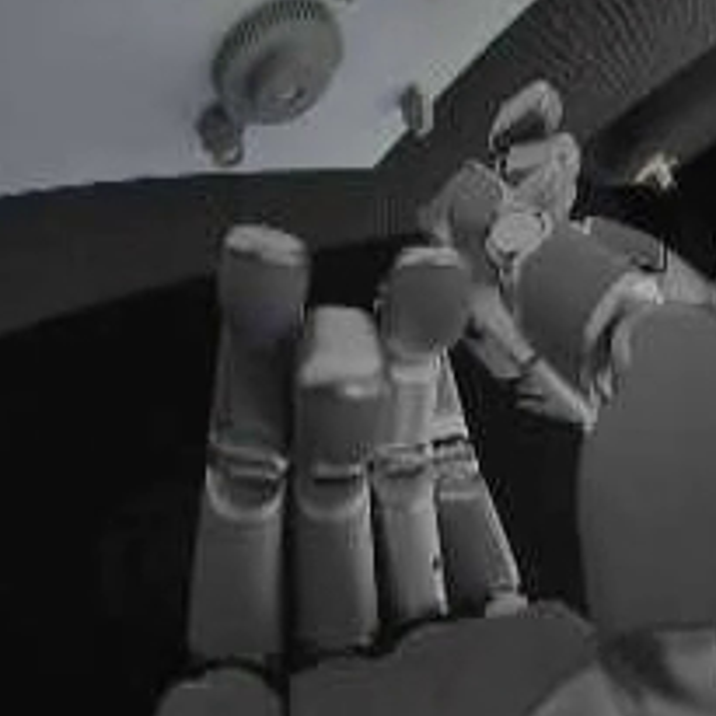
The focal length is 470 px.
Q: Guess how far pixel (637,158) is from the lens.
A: I'd estimate 141.4 centimetres.
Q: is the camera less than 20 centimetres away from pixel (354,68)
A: no
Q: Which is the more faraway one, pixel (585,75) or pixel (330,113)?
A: Probably pixel (585,75).
